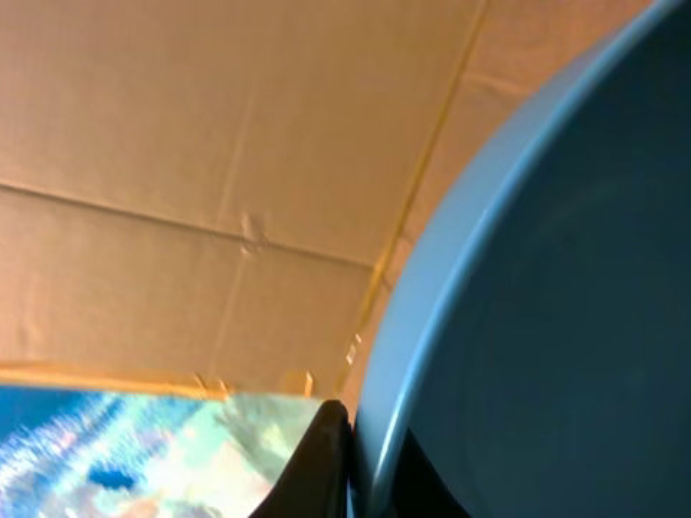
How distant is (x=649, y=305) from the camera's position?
0.396ft

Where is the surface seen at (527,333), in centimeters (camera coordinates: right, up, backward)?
(4.5, -1.8, -11.3)

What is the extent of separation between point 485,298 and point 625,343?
1.80 inches

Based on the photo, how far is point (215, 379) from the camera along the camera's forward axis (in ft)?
2.023

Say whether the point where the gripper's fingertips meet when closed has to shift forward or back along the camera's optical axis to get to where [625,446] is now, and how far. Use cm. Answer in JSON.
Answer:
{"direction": "forward", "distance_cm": 3.5}

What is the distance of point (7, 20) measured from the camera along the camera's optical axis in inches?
16.67

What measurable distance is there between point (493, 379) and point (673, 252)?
0.059 meters

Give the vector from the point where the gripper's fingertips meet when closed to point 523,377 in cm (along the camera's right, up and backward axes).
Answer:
(4.3, 0.4, -2.0)

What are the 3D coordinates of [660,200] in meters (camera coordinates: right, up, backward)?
(0.079, 0.015, -0.114)

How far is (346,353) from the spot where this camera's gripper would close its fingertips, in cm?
57.3

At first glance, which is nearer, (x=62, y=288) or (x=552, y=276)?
(x=552, y=276)

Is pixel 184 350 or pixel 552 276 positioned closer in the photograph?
pixel 552 276

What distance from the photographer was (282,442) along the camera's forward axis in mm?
680

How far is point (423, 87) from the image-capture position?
55.1 centimetres

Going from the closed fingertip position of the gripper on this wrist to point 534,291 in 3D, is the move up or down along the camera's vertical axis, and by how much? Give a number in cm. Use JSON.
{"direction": "up", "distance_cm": 2.6}

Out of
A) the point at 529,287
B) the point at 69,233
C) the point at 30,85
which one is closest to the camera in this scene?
the point at 529,287

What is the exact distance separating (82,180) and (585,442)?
20.19 inches

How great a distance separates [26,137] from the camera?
0.461 m

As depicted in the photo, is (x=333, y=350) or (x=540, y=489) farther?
(x=333, y=350)

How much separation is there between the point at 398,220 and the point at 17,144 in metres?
0.418

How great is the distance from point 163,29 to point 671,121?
47.4 centimetres

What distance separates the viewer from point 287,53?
498mm

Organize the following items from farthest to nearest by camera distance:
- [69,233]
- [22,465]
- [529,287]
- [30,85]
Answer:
[22,465], [69,233], [30,85], [529,287]

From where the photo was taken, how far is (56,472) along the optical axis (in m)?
0.600

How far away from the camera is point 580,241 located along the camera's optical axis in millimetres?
111

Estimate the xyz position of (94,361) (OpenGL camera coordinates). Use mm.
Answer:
(-300, -123, -564)

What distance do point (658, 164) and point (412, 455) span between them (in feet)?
0.312
